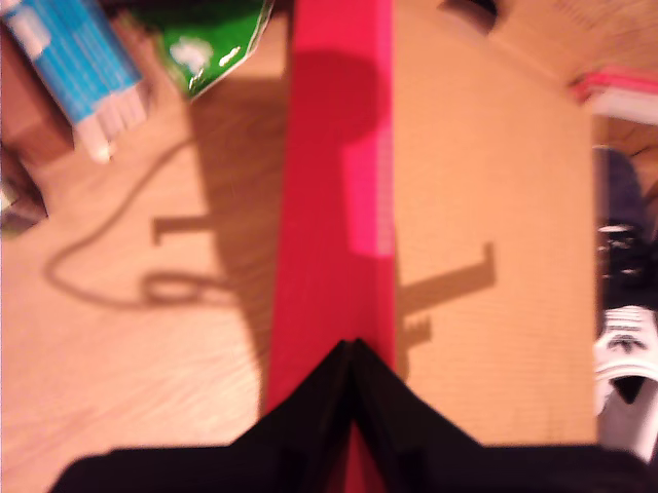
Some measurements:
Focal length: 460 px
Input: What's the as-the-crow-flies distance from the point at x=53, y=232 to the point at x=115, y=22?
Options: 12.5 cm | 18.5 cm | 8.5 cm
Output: 18.5 cm
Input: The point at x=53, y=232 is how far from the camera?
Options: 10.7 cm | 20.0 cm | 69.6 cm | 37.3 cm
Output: 37.3 cm
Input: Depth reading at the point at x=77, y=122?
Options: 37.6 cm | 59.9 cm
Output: 37.6 cm
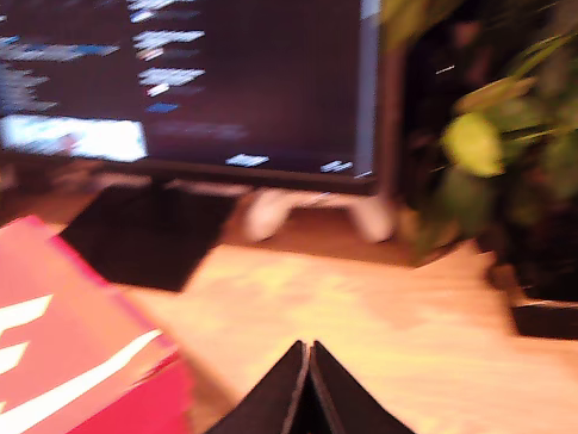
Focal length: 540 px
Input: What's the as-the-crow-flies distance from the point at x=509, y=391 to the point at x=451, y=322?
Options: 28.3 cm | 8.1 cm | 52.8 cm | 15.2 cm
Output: 8.1 cm
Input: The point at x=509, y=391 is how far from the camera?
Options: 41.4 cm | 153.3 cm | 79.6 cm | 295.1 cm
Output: 41.4 cm
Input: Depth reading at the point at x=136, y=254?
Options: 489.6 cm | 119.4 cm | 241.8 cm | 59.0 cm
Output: 59.0 cm
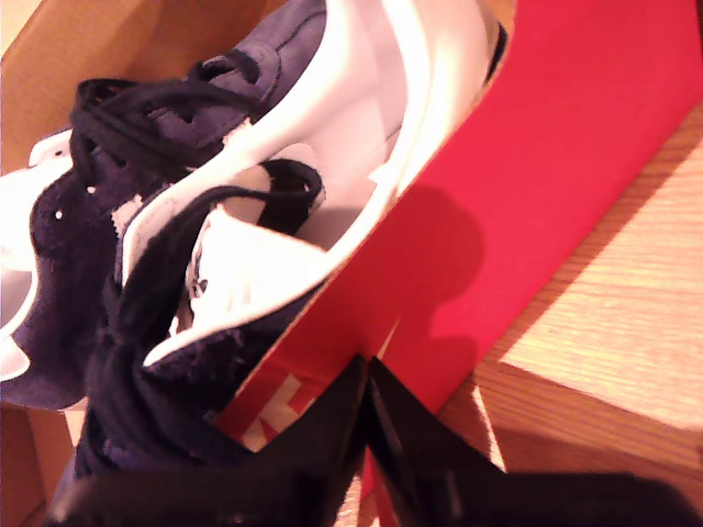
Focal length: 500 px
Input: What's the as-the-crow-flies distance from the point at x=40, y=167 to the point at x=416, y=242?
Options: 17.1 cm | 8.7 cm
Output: 17.1 cm
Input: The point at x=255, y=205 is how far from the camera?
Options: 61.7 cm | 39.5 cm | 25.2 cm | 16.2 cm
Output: 16.2 cm
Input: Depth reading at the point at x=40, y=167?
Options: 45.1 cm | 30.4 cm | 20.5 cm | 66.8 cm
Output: 20.5 cm
